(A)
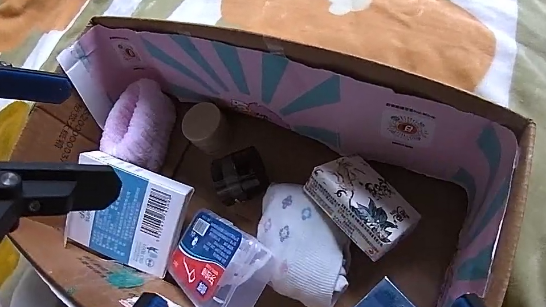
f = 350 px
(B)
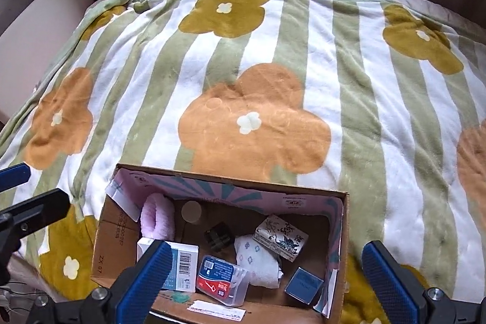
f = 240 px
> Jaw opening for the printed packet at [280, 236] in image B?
0.060 metres.
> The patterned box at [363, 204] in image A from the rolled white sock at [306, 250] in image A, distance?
0.040 metres.
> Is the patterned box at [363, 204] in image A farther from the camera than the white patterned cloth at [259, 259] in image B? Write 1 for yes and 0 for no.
0
